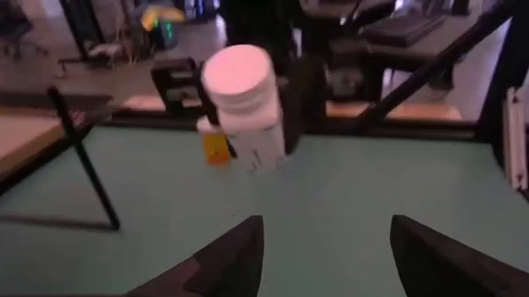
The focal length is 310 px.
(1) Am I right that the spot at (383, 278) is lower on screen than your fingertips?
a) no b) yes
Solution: b
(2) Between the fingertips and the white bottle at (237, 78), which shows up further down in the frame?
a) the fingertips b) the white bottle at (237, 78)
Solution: a
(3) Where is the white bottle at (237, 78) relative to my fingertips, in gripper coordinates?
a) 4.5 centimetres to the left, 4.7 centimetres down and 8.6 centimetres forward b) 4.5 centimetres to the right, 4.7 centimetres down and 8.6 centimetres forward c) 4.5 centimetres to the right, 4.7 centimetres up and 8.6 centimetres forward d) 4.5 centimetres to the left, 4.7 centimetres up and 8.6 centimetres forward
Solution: d
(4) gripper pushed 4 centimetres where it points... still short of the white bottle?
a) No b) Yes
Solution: b
